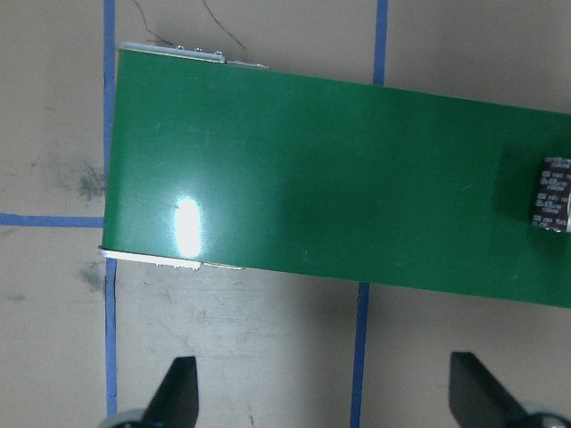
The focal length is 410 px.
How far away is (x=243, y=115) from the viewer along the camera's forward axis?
312 millimetres

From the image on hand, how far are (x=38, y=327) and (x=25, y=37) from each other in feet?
0.883

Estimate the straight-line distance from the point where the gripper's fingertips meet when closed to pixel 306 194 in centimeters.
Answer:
17.5

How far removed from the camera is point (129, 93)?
306 millimetres

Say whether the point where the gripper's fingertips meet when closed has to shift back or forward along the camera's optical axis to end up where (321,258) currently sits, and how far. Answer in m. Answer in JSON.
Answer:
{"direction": "forward", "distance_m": 0.162}

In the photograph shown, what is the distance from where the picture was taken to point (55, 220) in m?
0.385

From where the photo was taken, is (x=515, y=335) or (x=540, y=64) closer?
(x=540, y=64)

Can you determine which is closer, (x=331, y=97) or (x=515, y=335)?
(x=331, y=97)

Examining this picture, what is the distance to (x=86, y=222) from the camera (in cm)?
38.6

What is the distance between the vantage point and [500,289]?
330mm

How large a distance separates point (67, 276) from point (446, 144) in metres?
0.359

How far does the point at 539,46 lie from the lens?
1.237 feet

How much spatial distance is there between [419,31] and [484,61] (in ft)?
0.218

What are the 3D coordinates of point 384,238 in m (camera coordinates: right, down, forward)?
(0.074, 0.020, 0.324)

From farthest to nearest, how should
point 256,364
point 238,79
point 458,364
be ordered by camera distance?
point 256,364 > point 238,79 > point 458,364

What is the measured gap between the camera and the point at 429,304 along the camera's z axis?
1.318 feet

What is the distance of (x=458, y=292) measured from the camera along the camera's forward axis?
12.94 inches

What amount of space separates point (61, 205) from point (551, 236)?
42.8 cm

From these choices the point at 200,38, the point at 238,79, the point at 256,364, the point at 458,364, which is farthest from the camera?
the point at 256,364

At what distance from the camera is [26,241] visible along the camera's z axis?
387 millimetres

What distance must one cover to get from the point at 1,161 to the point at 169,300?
0.200 m

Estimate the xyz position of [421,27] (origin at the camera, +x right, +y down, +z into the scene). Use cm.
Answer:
(11.9, -16.8, 37.2)

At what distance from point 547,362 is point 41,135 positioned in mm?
534

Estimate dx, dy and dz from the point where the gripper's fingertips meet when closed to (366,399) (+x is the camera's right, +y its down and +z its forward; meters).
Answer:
(0.065, 0.128, 0.251)

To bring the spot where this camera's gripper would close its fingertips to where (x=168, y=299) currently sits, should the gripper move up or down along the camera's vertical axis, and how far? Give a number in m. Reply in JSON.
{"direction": "down", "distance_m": 0.024}

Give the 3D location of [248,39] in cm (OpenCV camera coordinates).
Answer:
(-3.7, -15.6, 37.0)
